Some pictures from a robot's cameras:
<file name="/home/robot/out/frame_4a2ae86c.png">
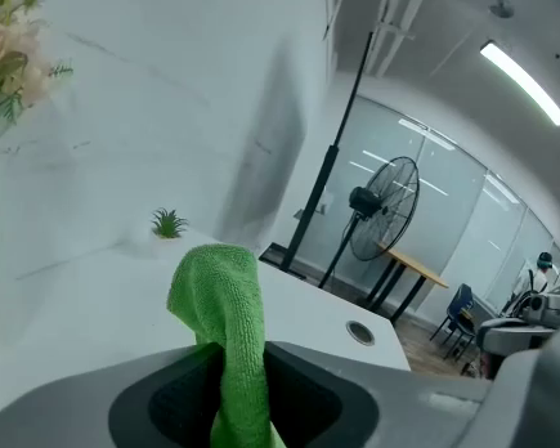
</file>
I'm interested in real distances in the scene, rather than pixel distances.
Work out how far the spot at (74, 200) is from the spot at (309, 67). 144.4 cm
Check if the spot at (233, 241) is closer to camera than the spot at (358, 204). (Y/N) Y
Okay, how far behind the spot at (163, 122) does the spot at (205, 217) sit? 31.0 cm
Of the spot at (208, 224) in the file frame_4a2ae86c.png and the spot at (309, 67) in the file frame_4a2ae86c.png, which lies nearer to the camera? the spot at (208, 224) in the file frame_4a2ae86c.png
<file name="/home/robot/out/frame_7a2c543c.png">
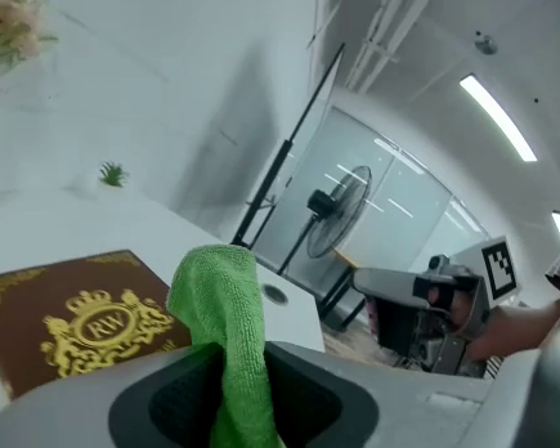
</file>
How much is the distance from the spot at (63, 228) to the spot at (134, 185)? 34.5 cm
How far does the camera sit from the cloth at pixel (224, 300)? 9.3 cm
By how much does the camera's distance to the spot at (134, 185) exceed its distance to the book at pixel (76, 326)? 40.7 cm
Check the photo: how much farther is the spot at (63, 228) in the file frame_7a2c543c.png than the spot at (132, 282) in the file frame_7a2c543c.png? 3.8 cm
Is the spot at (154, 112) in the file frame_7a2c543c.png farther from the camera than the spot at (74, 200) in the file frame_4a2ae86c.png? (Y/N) Y
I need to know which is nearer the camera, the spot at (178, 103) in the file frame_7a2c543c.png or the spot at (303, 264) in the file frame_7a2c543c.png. the spot at (178, 103) in the file frame_7a2c543c.png
